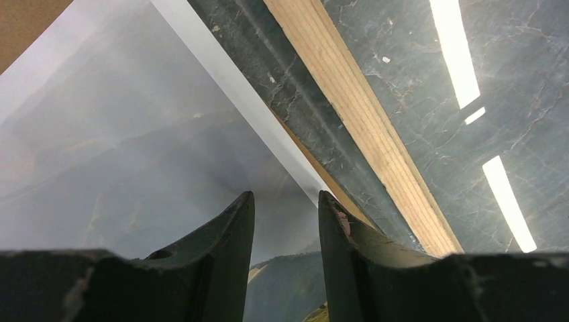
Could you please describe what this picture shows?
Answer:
A black two-fingered gripper is held over a pale sheet-like panel with a white edge, beside a light wooden strip and a dark grey, marbled surface with bright reflections.
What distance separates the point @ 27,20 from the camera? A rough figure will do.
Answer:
121 mm
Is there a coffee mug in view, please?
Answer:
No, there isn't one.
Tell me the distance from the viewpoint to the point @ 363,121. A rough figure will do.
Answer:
140 mm
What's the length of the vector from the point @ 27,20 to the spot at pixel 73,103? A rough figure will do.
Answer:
36 mm
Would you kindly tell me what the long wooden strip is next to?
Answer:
It is next to the pale panel with the white edge.
